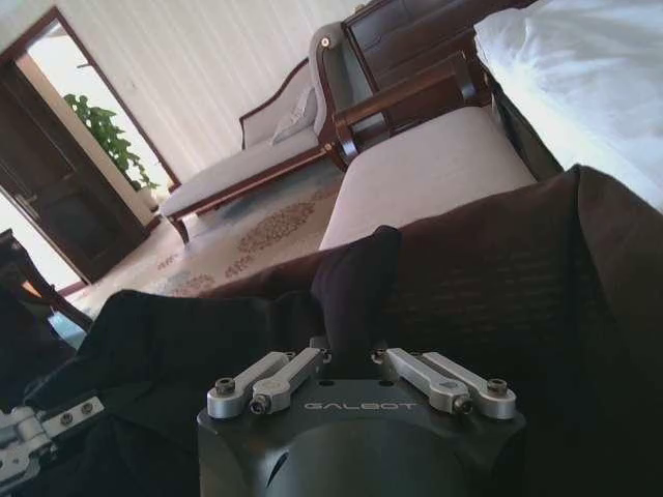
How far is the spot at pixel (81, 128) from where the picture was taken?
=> 4.07 m
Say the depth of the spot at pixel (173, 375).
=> 0.28 m
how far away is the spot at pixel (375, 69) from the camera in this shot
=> 2.71 m
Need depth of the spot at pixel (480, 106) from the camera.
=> 1.31 m
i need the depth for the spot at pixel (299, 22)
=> 3.06 m
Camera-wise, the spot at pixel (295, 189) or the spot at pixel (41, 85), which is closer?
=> the spot at pixel (295, 189)
